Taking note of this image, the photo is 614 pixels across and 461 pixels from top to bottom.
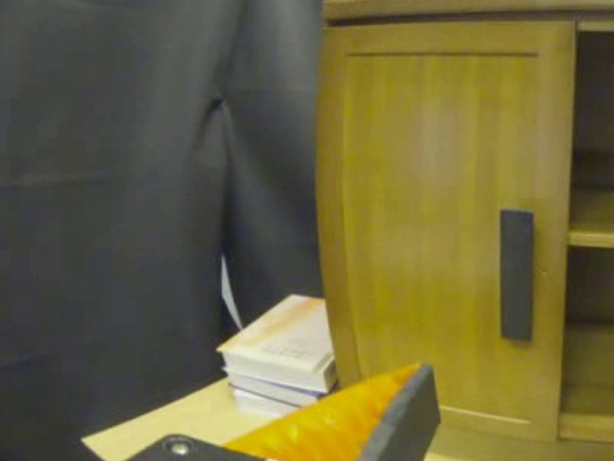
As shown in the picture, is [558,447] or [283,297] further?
[283,297]

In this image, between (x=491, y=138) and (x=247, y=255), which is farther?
(x=247, y=255)

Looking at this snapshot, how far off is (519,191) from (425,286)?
16.7 cm

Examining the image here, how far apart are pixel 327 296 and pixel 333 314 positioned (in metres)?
0.029

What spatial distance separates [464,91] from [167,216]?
87.8cm

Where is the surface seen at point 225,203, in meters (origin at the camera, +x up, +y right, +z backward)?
(0.065, -0.211, -1.281)

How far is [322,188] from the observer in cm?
58.7

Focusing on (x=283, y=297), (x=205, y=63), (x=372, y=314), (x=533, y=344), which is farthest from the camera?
(x=283, y=297)

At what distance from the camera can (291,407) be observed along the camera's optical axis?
776 millimetres

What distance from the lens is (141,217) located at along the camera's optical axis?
113.0 centimetres

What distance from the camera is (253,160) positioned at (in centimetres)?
125.2

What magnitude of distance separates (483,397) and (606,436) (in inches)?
6.53

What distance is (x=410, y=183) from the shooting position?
1.692ft

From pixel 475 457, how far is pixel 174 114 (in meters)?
0.979

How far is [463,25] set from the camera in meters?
0.431

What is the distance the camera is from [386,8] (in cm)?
48.0

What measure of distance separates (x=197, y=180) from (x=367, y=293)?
2.371 feet

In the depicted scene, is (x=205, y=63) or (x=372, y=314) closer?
(x=372, y=314)

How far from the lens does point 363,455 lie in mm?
116

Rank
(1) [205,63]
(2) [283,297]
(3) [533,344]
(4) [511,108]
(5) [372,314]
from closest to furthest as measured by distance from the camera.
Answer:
(4) [511,108], (3) [533,344], (5) [372,314], (1) [205,63], (2) [283,297]

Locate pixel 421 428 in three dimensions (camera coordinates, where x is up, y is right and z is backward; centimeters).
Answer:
(-7.2, 2.8, -14.7)

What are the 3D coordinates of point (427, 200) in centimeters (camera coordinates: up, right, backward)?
(3.5, 12.5, -50.9)

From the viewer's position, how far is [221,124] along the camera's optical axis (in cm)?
123.1
